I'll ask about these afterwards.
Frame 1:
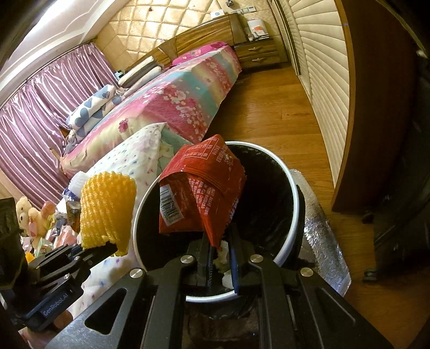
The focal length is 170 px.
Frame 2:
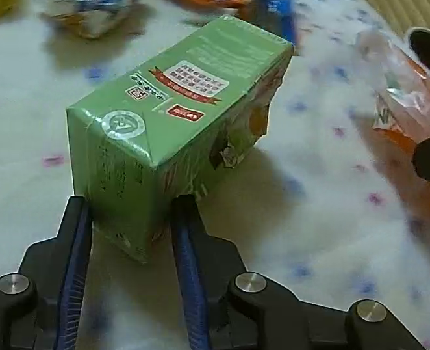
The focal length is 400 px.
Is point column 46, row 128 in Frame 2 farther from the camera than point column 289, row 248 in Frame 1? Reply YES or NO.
YES
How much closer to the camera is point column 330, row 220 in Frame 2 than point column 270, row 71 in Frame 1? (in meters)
1.318
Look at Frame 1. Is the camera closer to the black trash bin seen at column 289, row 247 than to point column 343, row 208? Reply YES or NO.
YES
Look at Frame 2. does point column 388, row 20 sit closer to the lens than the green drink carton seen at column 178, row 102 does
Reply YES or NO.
NO
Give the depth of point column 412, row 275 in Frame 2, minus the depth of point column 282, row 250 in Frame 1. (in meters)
0.083
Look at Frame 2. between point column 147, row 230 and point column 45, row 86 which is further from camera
point column 45, row 86
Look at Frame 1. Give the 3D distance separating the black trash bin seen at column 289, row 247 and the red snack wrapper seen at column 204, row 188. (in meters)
0.077
